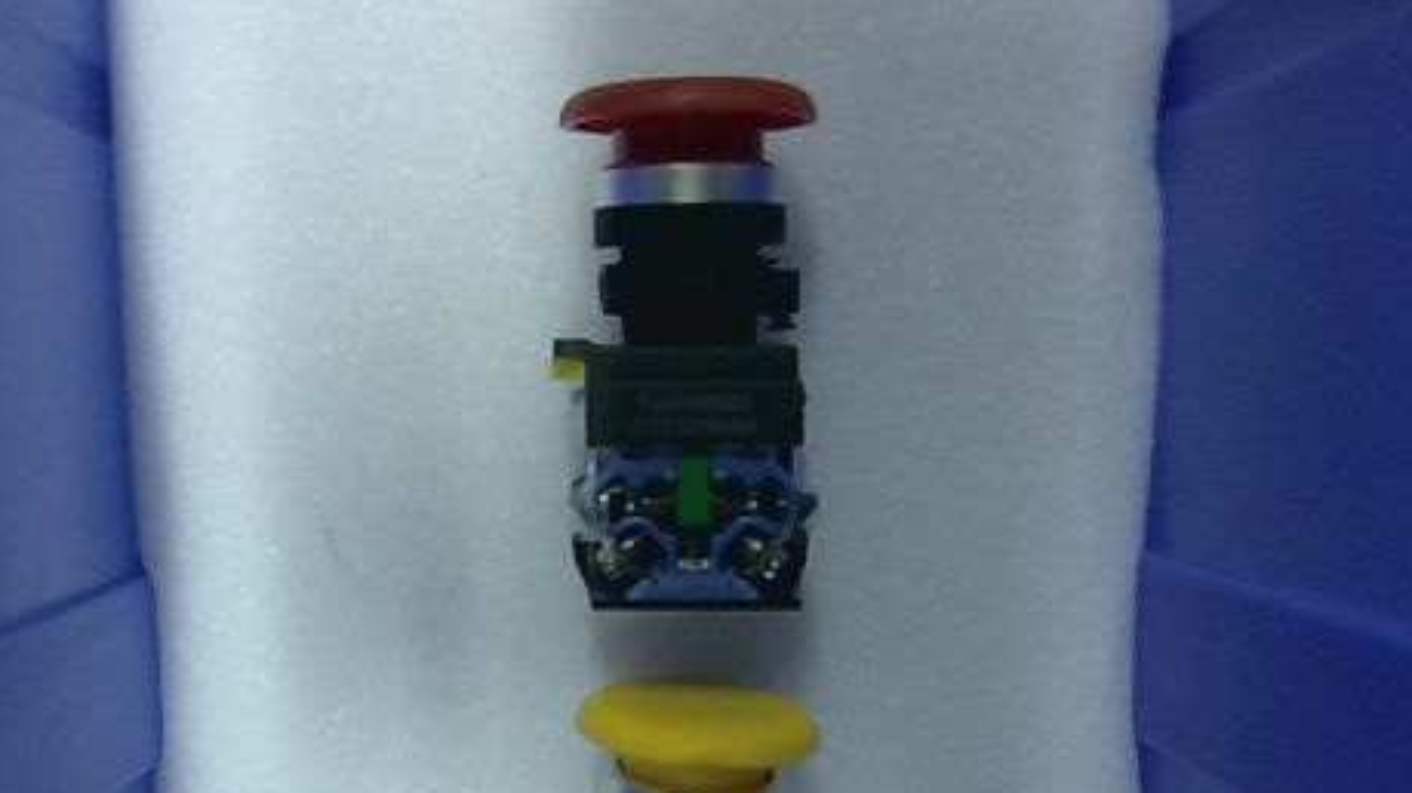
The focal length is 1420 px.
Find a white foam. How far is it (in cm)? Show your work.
Position in the image: (355, 35)
Edges: (149, 545), (1136, 545)
Apparent size = 1136 - 149 = 987 px
Actual size: about 15.9 cm
Depth = focal length * actual size / apparent size = 1420 * 15.9 / 987 = 22.9 cm
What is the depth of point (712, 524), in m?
0.193
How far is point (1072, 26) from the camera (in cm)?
21.8
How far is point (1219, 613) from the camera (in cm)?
20.4
